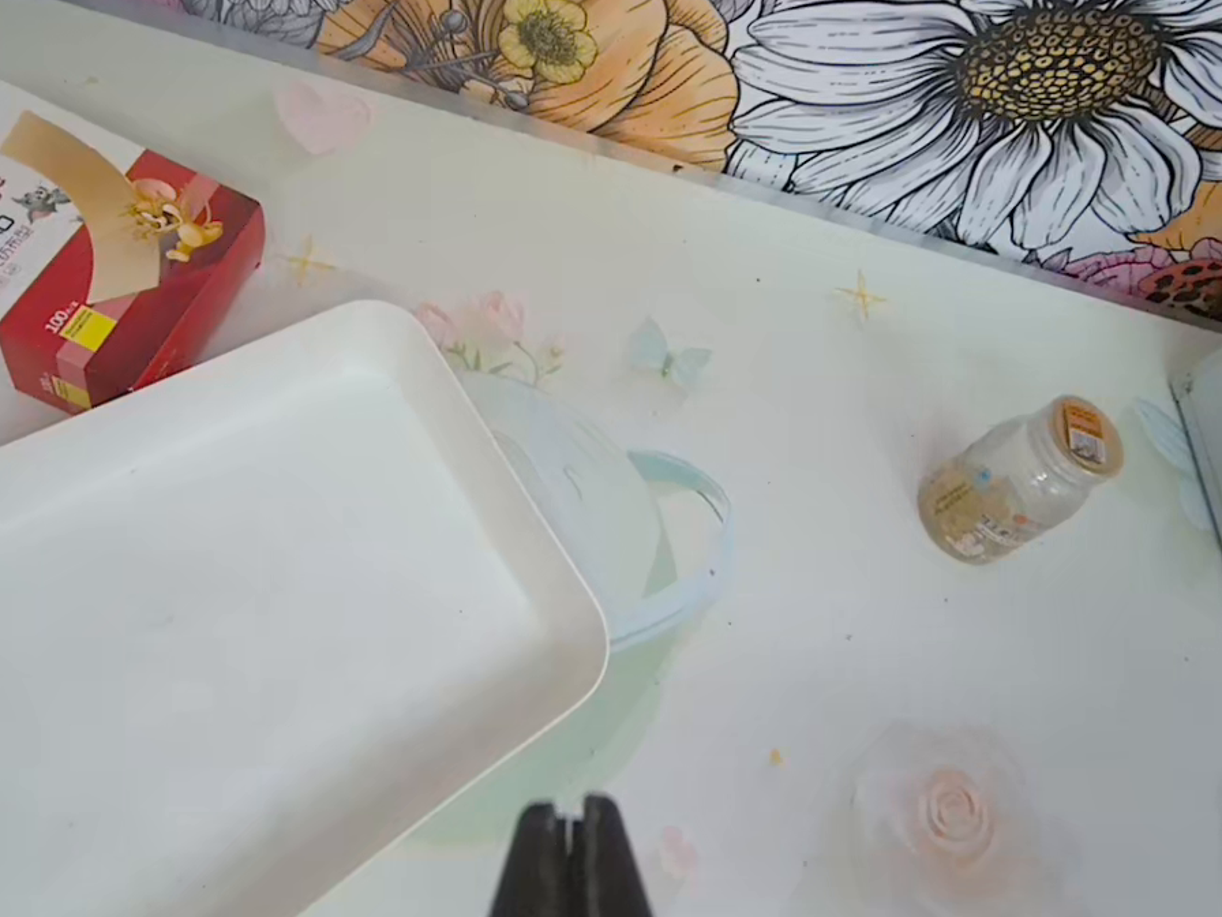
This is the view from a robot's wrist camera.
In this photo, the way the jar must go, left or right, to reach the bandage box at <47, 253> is left.
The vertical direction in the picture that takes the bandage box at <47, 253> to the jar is down.
